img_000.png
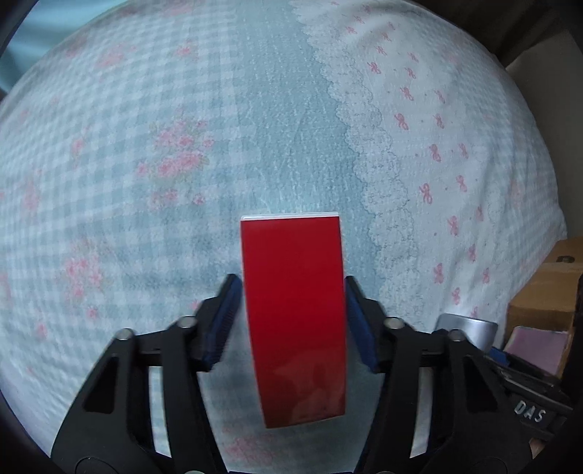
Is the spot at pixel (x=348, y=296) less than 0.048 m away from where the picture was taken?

nope

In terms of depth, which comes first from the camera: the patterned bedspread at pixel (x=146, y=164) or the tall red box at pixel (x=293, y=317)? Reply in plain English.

The tall red box is in front.

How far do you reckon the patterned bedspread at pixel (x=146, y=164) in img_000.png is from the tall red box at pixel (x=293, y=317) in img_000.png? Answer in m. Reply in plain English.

Just about 0.121 m.

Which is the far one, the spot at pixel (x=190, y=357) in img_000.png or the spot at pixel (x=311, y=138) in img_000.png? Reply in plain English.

Looks like the spot at pixel (x=311, y=138) in img_000.png.

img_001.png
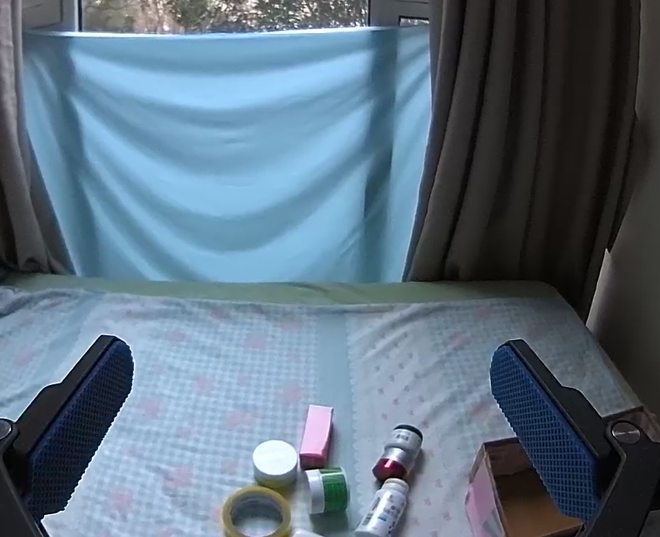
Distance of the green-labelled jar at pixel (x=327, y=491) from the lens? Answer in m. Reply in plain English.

Close to 0.536 m.

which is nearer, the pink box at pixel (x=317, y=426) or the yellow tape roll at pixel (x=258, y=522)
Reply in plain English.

That's the yellow tape roll.

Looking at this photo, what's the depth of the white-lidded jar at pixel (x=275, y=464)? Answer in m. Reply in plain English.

Depth: 0.594 m.

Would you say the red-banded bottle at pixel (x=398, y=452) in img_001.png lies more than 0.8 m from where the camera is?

nope

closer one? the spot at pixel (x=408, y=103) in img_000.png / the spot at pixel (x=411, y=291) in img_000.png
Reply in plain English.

The spot at pixel (x=411, y=291) in img_000.png is nearer the lens.

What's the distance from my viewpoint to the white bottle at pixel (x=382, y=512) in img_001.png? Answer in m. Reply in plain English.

I'd estimate 0.520 m.

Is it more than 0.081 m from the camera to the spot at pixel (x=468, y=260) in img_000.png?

yep

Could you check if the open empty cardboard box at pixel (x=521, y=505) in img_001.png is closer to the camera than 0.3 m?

nope

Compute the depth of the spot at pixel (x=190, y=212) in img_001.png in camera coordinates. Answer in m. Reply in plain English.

1.197 m.

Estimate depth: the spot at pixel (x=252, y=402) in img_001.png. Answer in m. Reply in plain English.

0.740 m from the camera.

